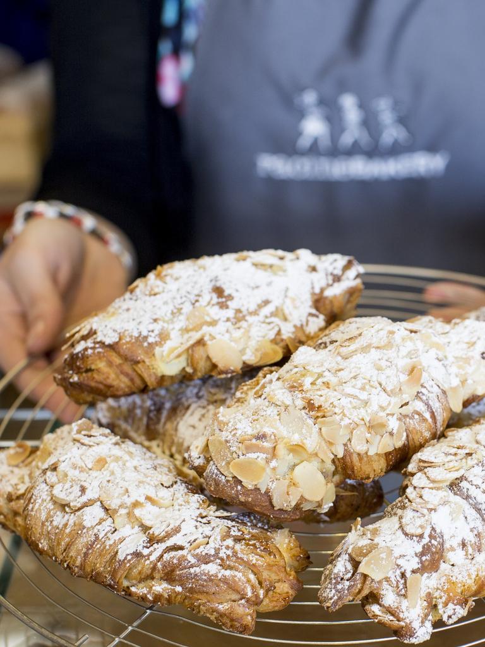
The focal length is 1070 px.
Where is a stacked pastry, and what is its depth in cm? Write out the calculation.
Pixel: (207, 345)
Edge pixels: (67, 392), (357, 299)
Size in pixels = √((357 − 67)² + (392 − 299)²) = 305 px
Real size ≈ 13.0 cm
Depth = focal length × real size ÷ size in pixels = 1070 × 13.0 ÷ 305 = 45.6 cm
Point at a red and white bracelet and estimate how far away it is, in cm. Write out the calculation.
Pixel: (76, 220)
Edge pixels: (16, 209), (131, 255)
Size in pixels = √((131 − 16)² + (255 − 209)²) = 124 px
Real size ≈ 7.7 cm
Depth = focal length × real size ÷ size in pixels = 1070 × 7.7 ÷ 124 = 66.4 cm
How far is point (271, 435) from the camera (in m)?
0.41
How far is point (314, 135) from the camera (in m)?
0.67
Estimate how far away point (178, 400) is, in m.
0.47
